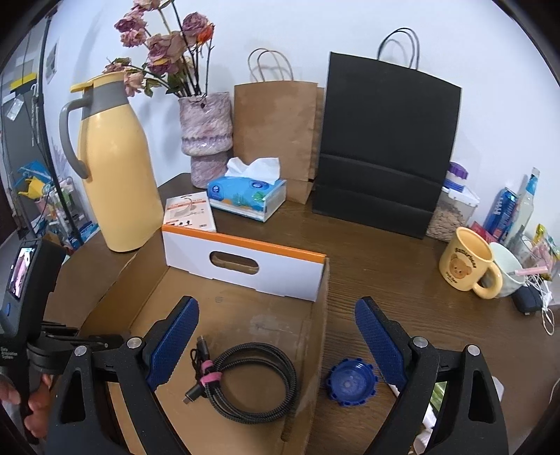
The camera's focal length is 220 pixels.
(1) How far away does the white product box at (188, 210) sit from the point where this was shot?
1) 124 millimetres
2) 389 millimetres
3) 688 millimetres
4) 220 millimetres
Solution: 2)
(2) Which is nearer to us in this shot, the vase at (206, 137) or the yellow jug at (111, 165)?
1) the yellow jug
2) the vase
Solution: 1)
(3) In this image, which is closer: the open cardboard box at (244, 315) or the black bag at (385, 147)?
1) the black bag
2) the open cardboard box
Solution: 2)
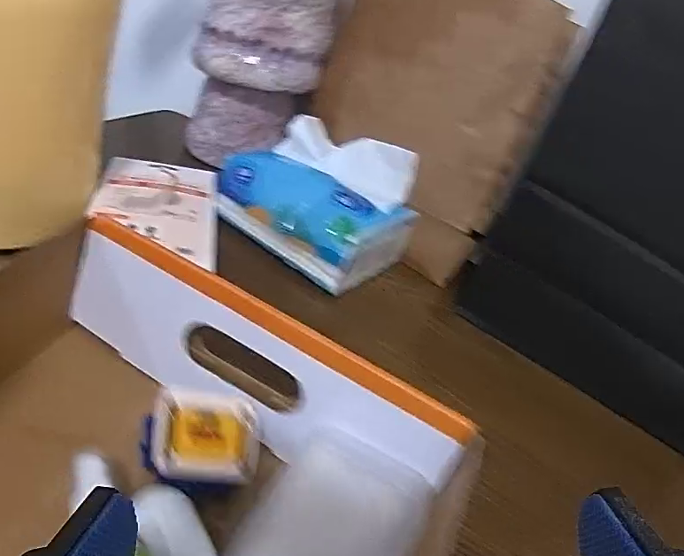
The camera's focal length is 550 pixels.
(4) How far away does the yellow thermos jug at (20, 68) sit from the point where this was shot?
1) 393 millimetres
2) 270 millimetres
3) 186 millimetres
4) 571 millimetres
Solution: 2)
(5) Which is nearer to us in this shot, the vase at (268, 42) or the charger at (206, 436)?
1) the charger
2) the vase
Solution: 1)
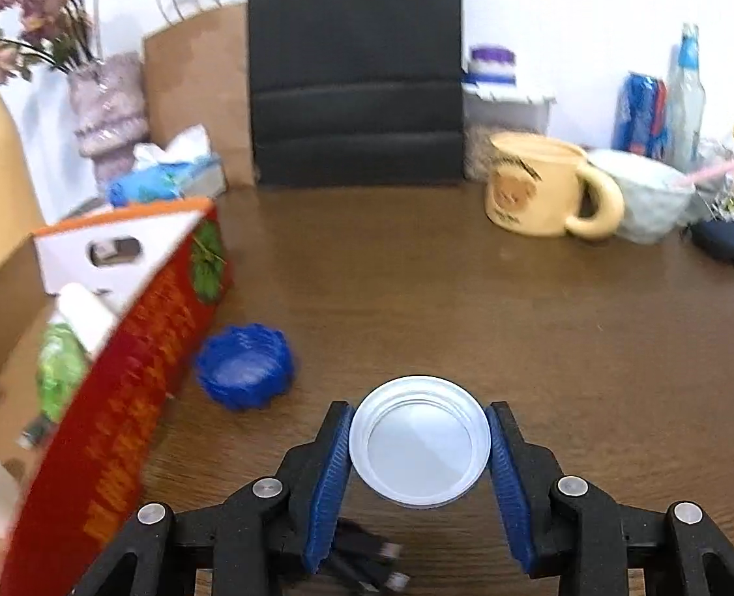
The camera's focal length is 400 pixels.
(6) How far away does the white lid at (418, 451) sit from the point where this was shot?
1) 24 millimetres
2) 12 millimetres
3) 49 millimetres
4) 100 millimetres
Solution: 4)
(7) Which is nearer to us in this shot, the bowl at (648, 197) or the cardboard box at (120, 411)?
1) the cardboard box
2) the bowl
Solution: 1)
